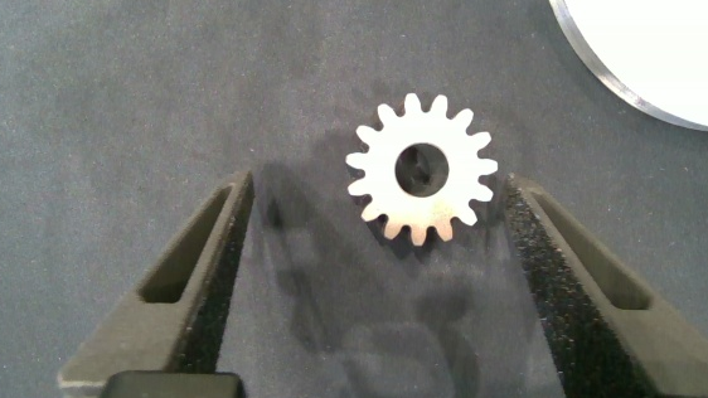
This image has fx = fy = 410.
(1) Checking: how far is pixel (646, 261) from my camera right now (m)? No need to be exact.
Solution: 0.15 metres
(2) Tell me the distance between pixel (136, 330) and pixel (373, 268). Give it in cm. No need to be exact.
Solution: 9 centimetres
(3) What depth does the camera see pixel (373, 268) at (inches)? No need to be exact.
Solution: 6 inches
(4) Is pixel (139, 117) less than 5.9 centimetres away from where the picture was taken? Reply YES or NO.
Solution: NO
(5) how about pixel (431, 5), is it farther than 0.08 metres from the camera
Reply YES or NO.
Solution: YES
